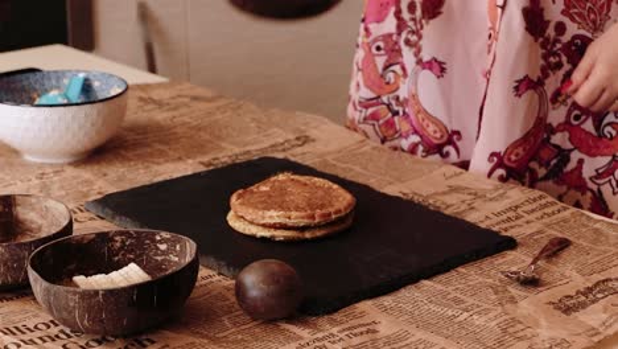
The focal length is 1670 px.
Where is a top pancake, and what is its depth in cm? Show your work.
Position in the image: (292, 201)
Edge pixels: (230, 202), (355, 200)
Size in pixels = sqrt((355 - 230)^2 + (202 - 200)^2) = 125 px
Physical size ≈ 11.4 cm
Distance = focal length * physical size / size in pixels = 1670 * 11.4 / 125 = 152.3 cm
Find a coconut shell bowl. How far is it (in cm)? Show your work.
Position in the image: (122, 299)
Edge pixels: (31, 284), (197, 274)
Size in pixels = sqrt((197 - 31)^2 + (284 - 274)^2) = 166 px
Physical size ≈ 13.3 cm
Distance = focal length * physical size / size in pixels = 1670 * 13.3 / 166 = 133.8 cm
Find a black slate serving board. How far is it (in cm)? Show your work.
Position in the image: (320, 265)
Edge pixels: (86, 205), (514, 245)
Size in pixels = sqrt((514 - 86)^2 + (245 - 205)^2) = 430 px
Physical size ≈ 38.6 cm
Distance = focal length * physical size / size in pixels = 1670 * 38.6 / 430 = 149.9 cm
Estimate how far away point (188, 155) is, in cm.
176.3
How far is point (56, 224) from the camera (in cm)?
144.8
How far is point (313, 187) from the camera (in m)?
1.561
